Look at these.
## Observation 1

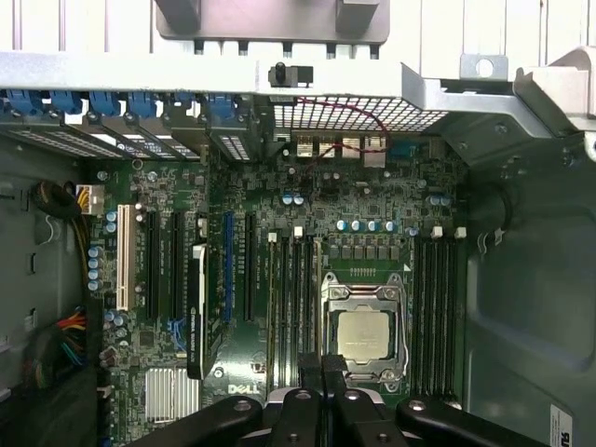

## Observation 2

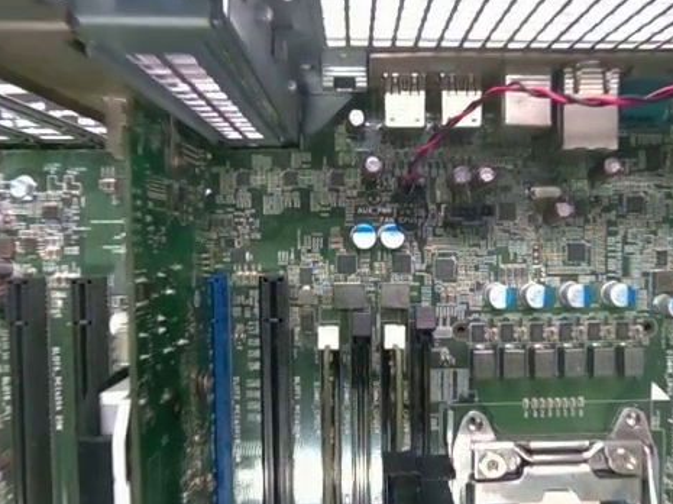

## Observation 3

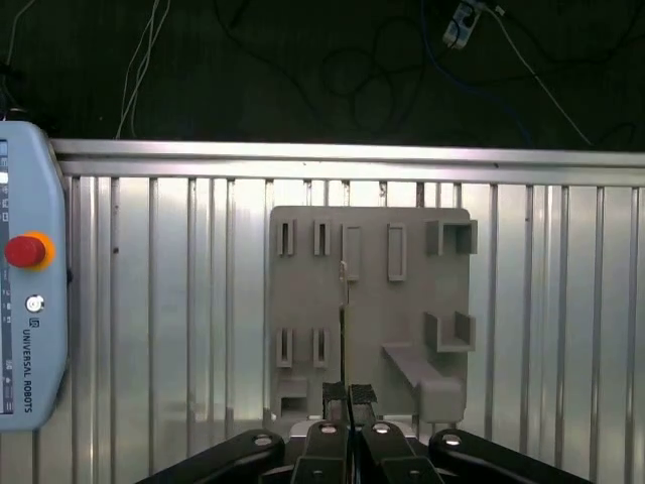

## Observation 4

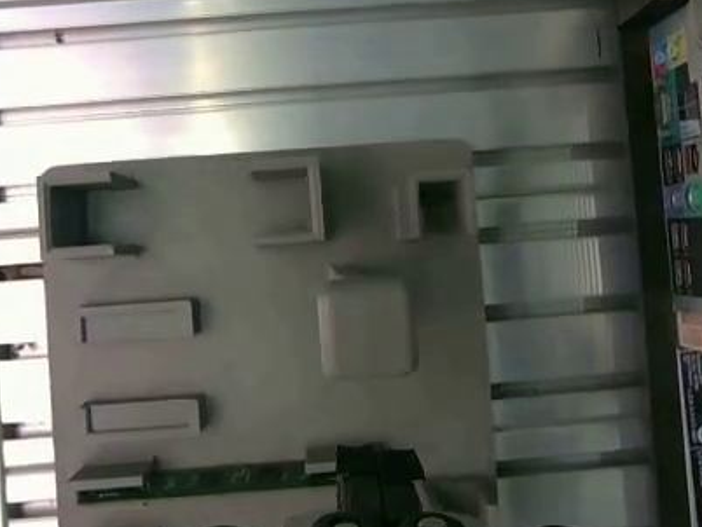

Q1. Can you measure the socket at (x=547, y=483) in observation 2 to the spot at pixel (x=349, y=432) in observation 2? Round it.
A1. 7 centimetres

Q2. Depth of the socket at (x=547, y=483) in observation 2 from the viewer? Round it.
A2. 19 centimetres

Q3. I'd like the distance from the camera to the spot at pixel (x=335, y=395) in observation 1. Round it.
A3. 12 centimetres

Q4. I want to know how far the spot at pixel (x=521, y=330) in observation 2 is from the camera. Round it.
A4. 19 centimetres

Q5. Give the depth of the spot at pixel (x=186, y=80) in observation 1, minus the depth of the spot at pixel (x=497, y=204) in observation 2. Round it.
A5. -3 centimetres

